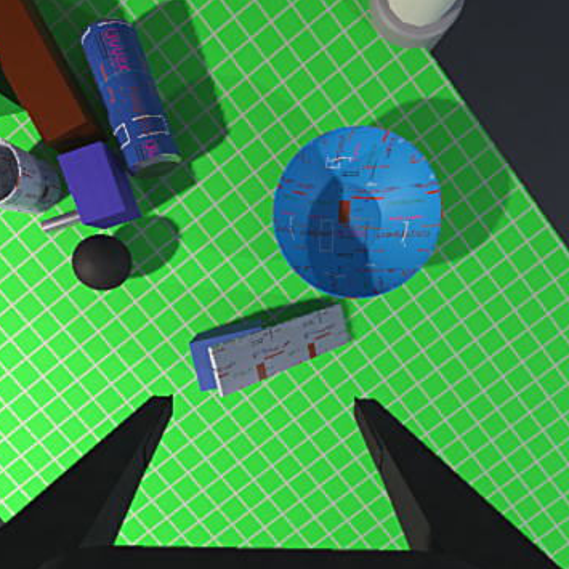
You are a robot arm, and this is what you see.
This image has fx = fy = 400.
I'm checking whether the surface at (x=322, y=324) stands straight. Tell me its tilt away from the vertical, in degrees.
55
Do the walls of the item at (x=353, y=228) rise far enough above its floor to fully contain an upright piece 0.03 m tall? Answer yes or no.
Yes
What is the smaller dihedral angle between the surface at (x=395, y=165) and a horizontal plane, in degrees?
52
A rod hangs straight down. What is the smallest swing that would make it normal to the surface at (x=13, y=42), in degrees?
0
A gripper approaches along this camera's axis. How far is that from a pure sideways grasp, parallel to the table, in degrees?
85
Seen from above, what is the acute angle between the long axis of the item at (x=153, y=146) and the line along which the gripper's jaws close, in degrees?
71
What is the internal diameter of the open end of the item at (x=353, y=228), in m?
0.16
